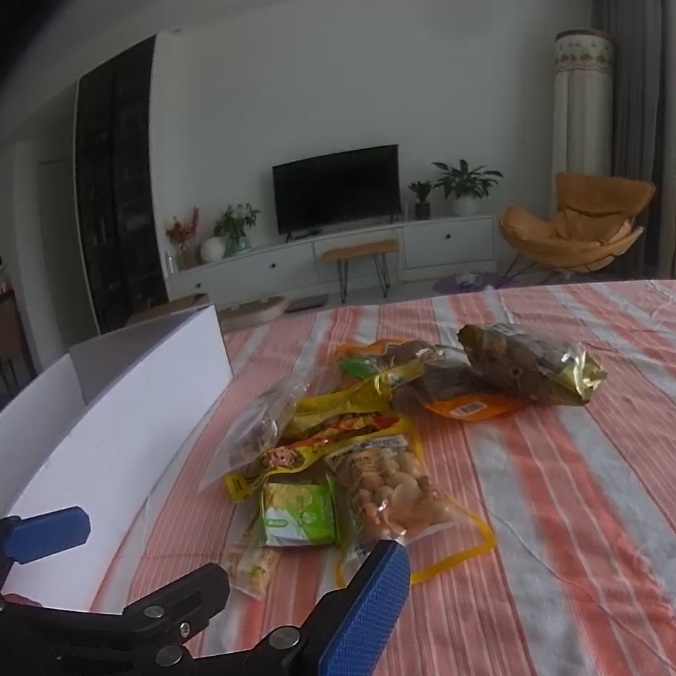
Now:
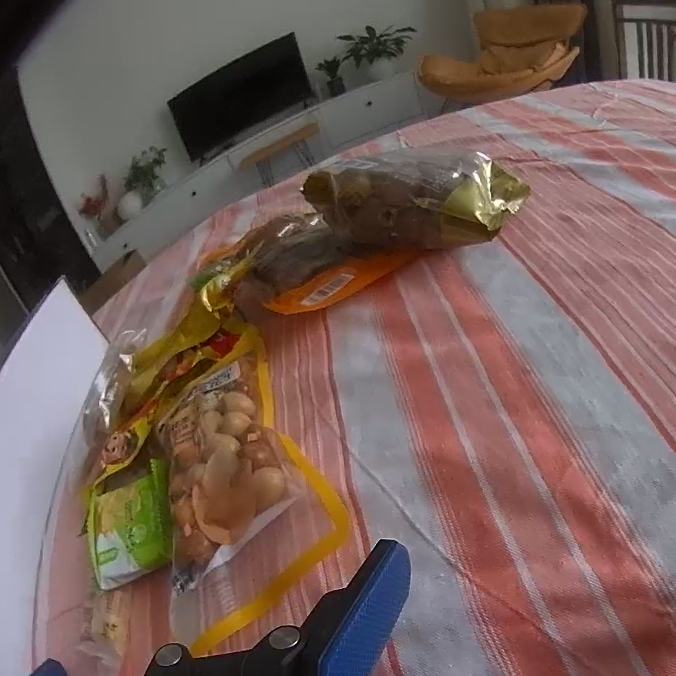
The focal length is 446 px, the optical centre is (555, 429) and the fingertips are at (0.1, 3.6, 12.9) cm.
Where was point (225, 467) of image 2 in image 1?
[410, 494]
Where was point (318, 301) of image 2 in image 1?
[463, 415]
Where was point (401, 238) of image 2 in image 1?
[521, 389]
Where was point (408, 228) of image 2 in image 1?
[527, 384]
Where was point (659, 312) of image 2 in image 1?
out of view
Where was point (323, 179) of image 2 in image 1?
[476, 332]
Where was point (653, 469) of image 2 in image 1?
[665, 544]
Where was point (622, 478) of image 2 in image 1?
[648, 546]
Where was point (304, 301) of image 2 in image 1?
[452, 412]
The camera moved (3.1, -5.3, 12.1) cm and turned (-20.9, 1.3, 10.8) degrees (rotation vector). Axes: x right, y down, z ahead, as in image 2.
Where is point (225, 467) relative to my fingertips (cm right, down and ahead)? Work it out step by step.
In image 1: (410, 494)
Lens distortion: too large to triangulate
Depth ≈ 13.3 cm
Right of the camera ≈ -12.4 cm
Down from the camera ≈ 1.5 cm
From the fingertips = (right, down, depth) - fingertips = (-12.4, 1.5, 13.3) - (0.1, 3.6, 12.9) = (-12.5, -2.1, 0.4) cm
Between the fingers? no
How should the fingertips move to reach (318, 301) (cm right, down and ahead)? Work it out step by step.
In image 1: (463, 415)
Lens distortion: too large to triangulate
Depth ≈ 20.6 cm
Right of the camera ≈ -12.6 cm
Down from the camera ≈ -6.8 cm
From the fingertips = (right, down, depth) - fingertips = (-12.6, -6.8, 20.6) - (0.1, 3.6, 12.9) = (-12.7, -10.4, 7.7) cm
Between the fingers? no
